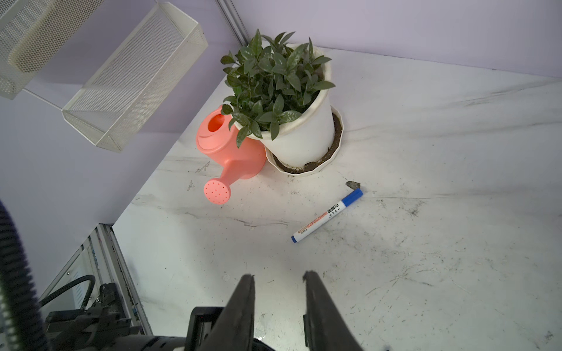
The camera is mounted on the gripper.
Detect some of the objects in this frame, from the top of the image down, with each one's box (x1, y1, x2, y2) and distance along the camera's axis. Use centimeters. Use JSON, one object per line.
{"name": "white mesh basket", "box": [62, 3, 208, 152], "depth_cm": 47.1}
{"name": "potted green plant", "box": [221, 30, 335, 168], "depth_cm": 23.9}
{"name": "pink watering can", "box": [196, 108, 266, 204], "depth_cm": 34.8}
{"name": "blue and white marker", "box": [292, 188, 363, 243], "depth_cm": 32.2}

